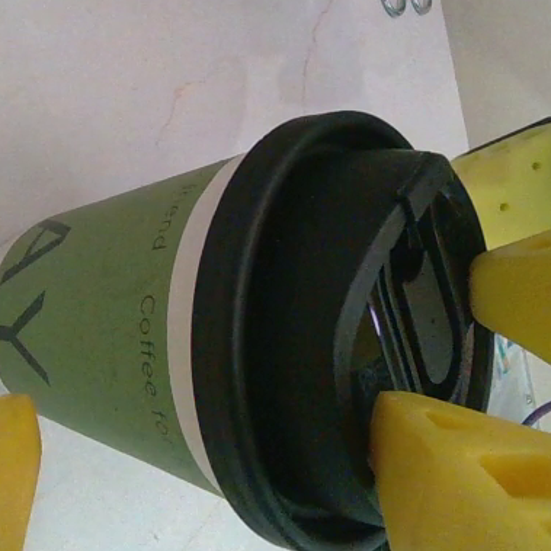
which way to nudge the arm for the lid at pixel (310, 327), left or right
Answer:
right
